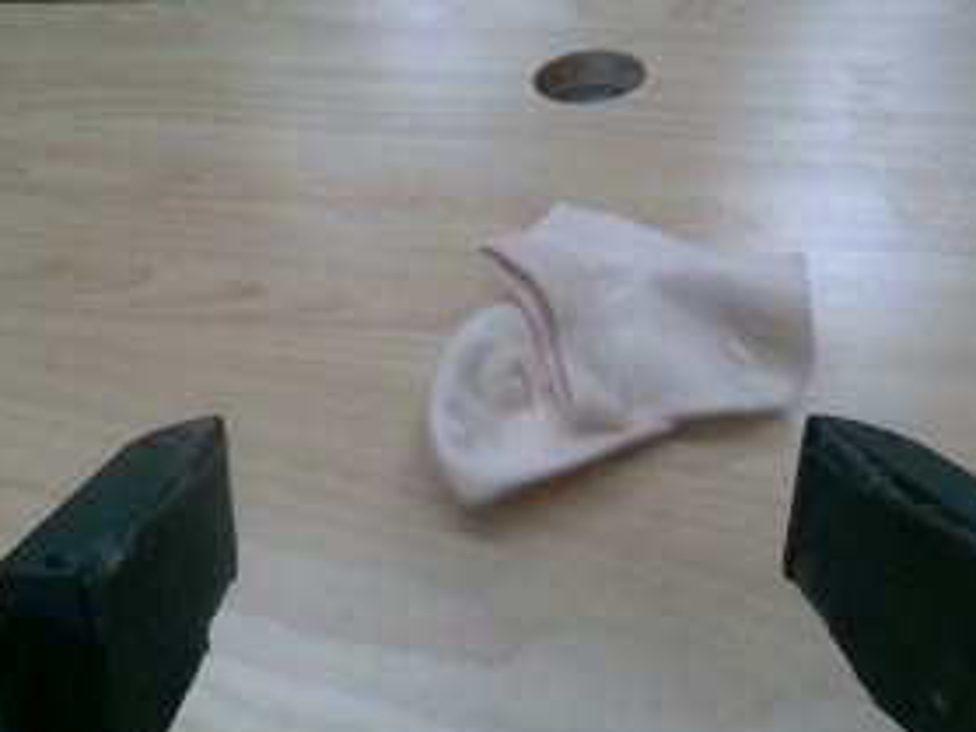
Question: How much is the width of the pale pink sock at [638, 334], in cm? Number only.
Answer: 11.1

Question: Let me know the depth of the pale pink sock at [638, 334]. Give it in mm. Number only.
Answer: 222

